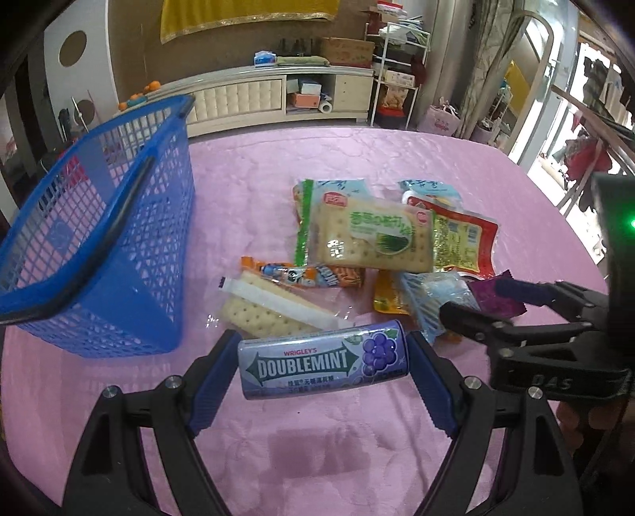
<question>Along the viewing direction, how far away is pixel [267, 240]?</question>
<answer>Roughly 0.234 metres from the viewpoint.</answer>
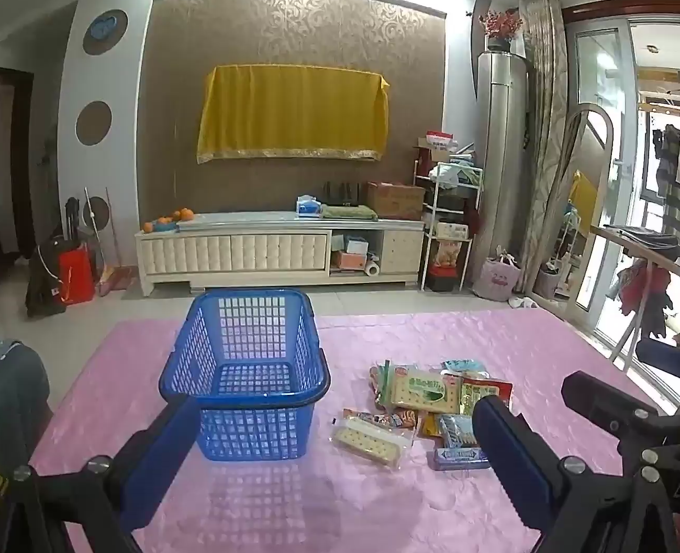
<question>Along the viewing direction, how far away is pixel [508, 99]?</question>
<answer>Roughly 1.632 metres from the viewpoint.</answer>
